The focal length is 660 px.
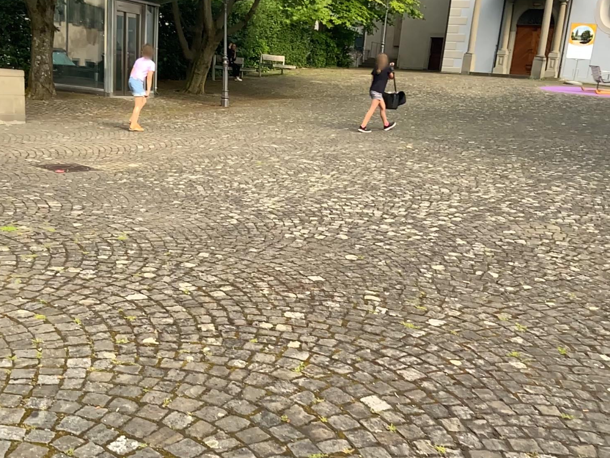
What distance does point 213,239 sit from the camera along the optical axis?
15.8 feet

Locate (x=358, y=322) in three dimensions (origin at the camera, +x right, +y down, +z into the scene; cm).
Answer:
(27, 48, 341)

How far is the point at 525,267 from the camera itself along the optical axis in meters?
4.68

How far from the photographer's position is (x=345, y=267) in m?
4.42

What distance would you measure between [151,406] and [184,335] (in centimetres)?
71

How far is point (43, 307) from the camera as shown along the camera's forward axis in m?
3.18

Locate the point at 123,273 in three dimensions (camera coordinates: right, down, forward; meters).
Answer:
(-1.08, 0.26, 3.86)

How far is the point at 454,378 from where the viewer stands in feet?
9.29

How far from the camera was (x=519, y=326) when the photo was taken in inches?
141

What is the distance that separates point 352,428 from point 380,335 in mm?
976

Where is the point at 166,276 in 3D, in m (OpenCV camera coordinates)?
(-0.82, 0.28, 3.88)

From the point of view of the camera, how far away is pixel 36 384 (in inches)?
93.3

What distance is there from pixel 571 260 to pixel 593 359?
1.82 m

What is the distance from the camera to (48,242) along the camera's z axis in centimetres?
438

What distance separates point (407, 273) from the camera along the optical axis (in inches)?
172

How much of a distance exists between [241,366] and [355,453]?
735mm
